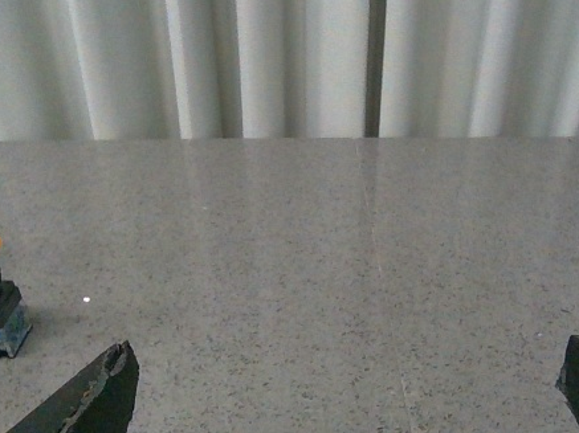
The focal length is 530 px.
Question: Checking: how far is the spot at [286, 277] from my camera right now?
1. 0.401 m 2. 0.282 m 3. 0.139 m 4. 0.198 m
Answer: 1

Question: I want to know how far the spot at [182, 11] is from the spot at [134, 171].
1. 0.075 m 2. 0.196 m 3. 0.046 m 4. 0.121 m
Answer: 2

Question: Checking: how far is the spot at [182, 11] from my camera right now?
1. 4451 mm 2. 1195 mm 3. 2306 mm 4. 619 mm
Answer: 4

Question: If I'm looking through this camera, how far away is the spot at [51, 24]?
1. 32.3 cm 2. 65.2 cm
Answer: 2

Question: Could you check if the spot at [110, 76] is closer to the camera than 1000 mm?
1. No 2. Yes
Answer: 2

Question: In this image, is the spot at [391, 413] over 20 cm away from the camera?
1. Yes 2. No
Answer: 1

